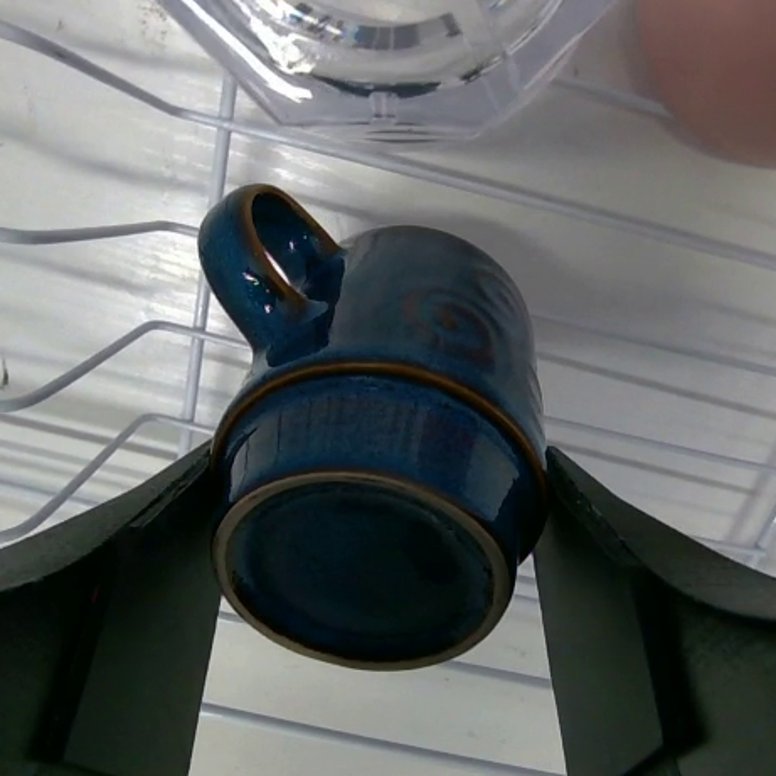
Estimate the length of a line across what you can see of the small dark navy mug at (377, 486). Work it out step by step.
Real size: about 9.1 cm
Edges: (366, 233), (385, 668)
Size in pixels = sqrt((385 - 366)^2 + (668 - 233)^2) = 435 px
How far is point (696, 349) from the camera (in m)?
0.212
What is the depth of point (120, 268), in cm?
21.0
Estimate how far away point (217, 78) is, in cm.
18.5
